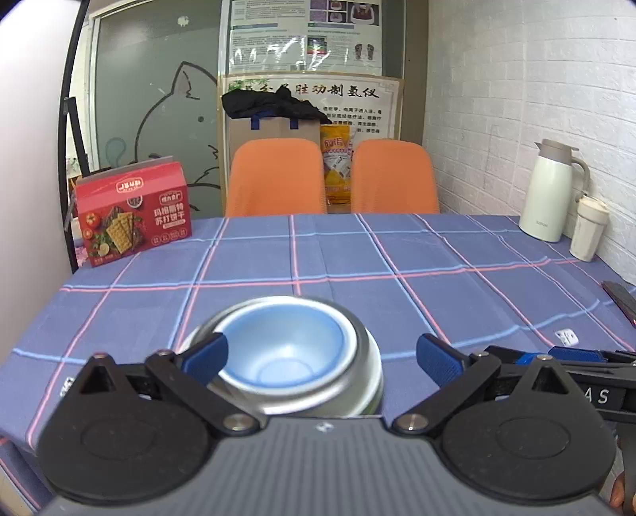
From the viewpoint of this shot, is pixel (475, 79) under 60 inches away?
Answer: Yes
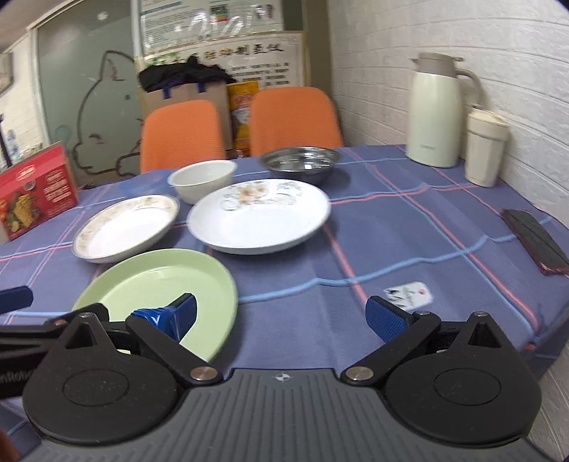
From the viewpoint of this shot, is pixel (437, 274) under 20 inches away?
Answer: Yes
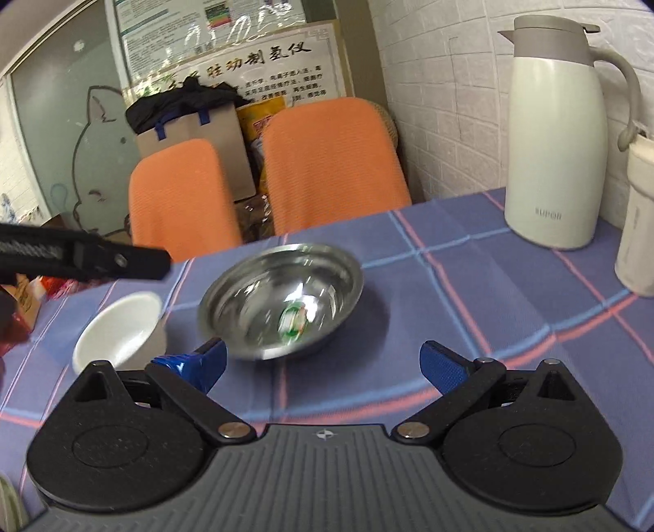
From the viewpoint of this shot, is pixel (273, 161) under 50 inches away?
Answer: Yes
